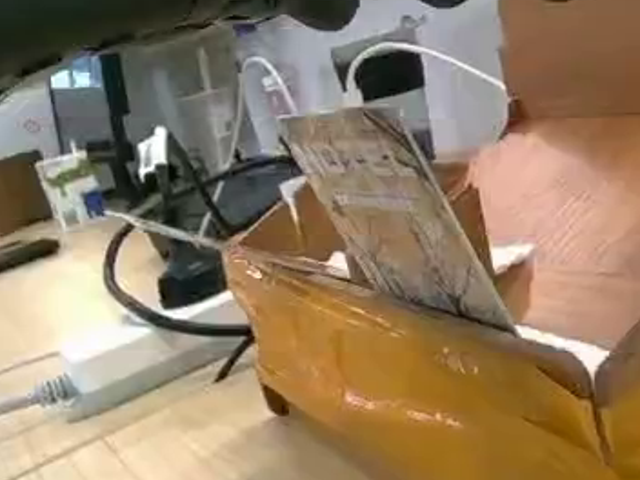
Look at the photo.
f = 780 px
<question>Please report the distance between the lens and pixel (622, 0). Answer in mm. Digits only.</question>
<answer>251</answer>
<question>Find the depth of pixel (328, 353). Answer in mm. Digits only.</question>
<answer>216</answer>
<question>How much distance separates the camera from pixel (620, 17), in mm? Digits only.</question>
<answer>253</answer>
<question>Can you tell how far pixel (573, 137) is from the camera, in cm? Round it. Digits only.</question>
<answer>28</answer>
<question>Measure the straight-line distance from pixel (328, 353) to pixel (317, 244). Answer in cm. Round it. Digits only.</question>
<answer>8</answer>
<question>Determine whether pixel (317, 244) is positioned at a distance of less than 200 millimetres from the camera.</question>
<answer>No.</answer>
